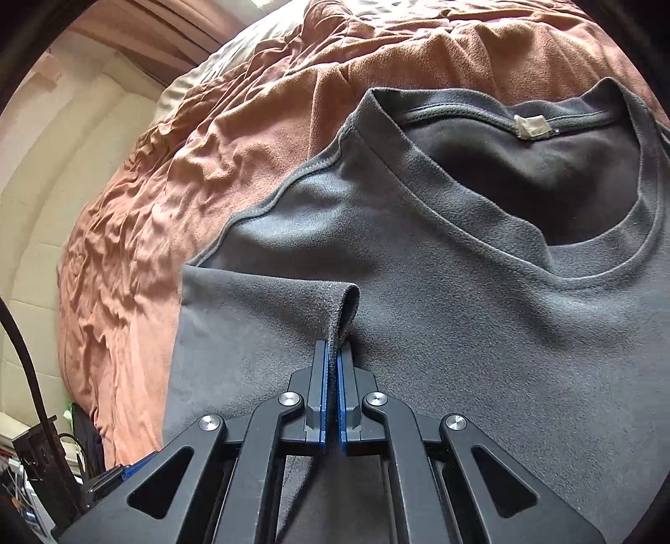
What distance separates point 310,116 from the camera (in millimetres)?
172

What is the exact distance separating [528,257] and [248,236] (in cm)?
15.4

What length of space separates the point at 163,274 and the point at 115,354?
0.205 m

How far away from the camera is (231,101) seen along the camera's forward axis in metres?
0.298

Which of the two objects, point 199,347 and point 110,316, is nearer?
point 199,347

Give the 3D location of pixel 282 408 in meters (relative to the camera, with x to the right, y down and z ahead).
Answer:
(-0.015, 0.038, 0.072)

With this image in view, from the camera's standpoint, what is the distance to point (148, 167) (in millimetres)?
439

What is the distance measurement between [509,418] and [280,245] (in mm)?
142

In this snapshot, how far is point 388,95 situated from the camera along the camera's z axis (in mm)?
111

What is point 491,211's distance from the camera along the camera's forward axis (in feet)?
0.291

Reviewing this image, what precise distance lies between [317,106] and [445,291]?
150 millimetres

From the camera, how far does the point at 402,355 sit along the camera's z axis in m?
0.104

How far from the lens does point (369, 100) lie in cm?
10.8

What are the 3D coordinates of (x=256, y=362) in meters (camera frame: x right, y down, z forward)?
(-0.042, 0.045, 0.139)

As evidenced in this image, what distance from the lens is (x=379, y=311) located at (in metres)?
0.114

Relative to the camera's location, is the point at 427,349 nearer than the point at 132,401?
Yes

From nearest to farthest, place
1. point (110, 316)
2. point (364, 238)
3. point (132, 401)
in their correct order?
point (364, 238), point (132, 401), point (110, 316)
